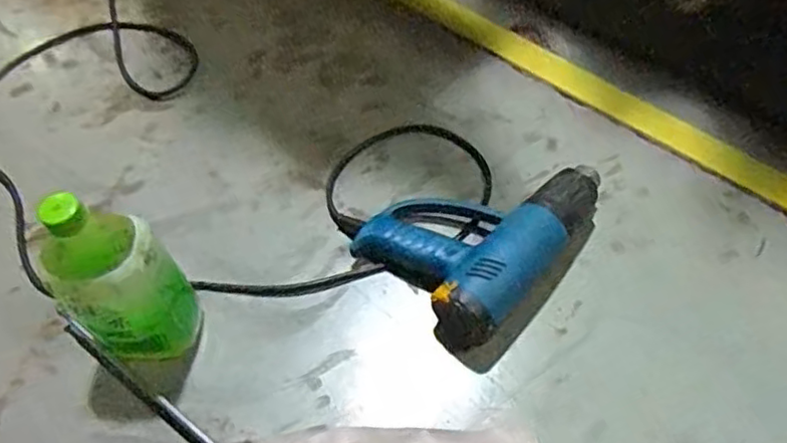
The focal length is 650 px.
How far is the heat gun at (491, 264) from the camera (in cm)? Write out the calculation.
Opposite edges: (434, 335), (598, 172)
Physical size ≈ 24.8 cm
Size in pixels = sqrt((598 - 434)^2 + (335 - 172)^2) = 231 px
Depth = focal length * physical size / size in pixels = 650 * 24.8 / 231 = 69.8 cm
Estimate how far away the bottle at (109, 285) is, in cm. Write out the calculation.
Opposite edges: (50, 194), (173, 357)
Physical size ≈ 18.4 cm
Size in pixels = sqrt((173 - 50)^2 + (357 - 194)^2) = 204 px
Depth = focal length * physical size / size in pixels = 650 * 18.4 / 204 = 58.6 cm
